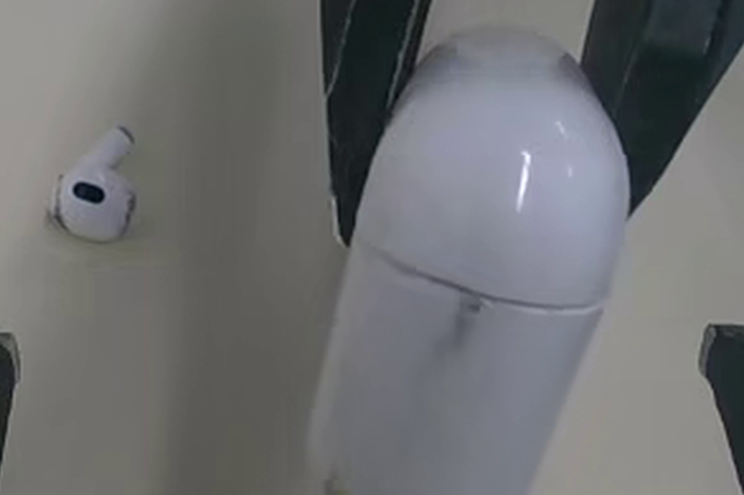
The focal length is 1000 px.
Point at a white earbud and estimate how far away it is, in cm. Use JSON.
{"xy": [92, 206], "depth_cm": 19.9}
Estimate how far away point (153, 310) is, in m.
0.190
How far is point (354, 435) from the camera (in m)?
0.085
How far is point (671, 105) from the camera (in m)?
0.089
